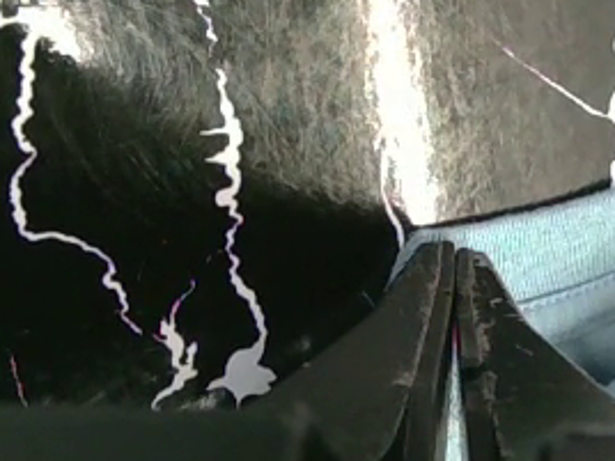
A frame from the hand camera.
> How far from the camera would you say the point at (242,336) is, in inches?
5.5 inches
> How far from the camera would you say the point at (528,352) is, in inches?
3.8 inches
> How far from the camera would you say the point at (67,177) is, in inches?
4.7 inches
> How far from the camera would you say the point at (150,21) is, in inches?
4.6 inches
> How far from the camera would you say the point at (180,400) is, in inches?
5.5 inches
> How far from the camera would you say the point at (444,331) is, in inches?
4.3 inches
